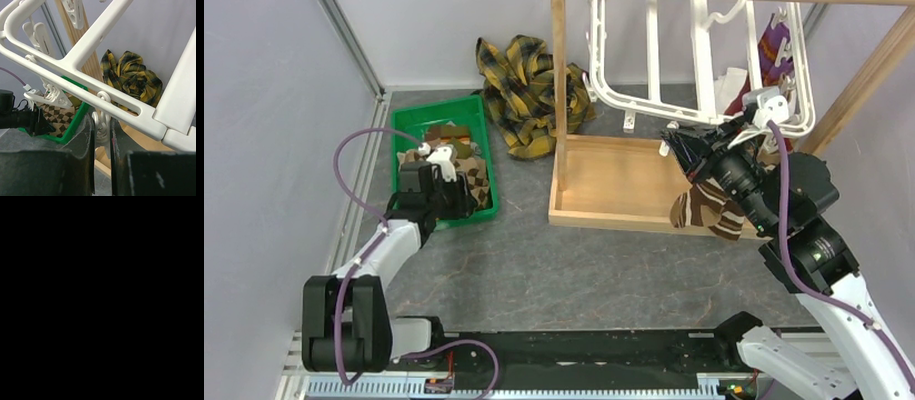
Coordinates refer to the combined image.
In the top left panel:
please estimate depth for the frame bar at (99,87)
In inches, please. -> Around 4.7 inches.
